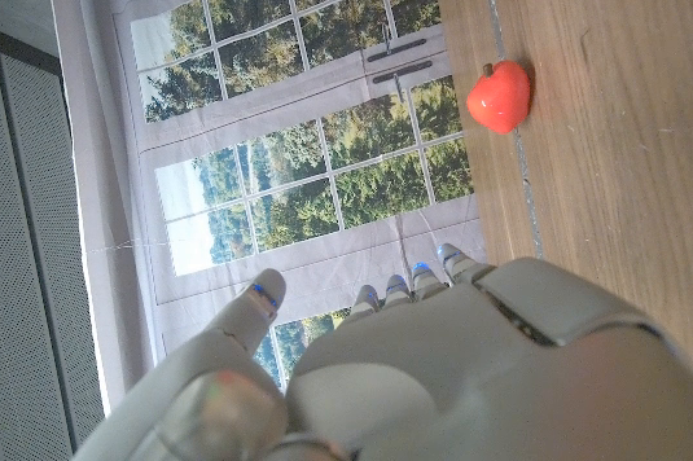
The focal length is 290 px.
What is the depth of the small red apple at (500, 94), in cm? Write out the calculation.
Real size ≈ 5.4 cm
Edge pixels: (477, 82), (527, 109)
Size in pixels = √((527 - 477)² + (109 - 82)²) = 57 px
Distance from the camera = focal length · real size / size in pixels = 290 · 5.4 / 57 = 27.5 cm
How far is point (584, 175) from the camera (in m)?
0.219
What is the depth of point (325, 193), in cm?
61.9
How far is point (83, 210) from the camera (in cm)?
65.0
